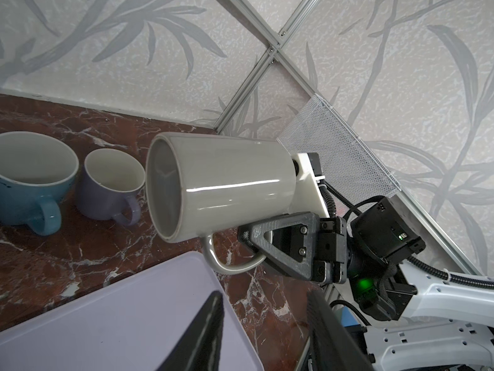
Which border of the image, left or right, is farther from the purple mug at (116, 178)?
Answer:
right
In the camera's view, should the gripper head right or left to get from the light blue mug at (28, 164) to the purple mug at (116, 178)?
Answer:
right
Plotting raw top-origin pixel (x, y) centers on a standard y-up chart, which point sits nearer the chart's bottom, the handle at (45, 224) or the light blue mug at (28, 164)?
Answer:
the light blue mug
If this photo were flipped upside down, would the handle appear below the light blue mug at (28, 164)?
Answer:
no
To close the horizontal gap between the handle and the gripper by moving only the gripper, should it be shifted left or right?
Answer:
left
